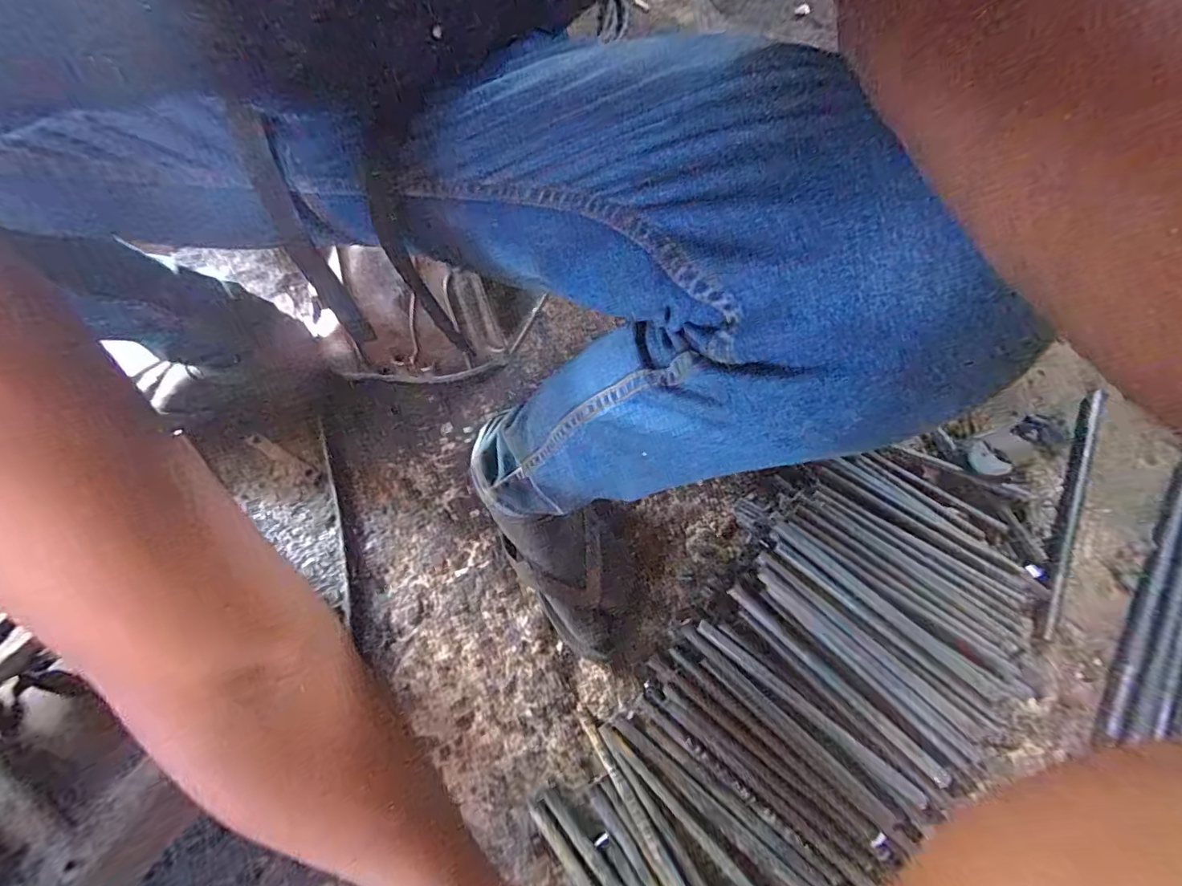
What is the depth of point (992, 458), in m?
0.574
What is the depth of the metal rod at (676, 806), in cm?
43.6
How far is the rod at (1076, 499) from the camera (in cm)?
55.3
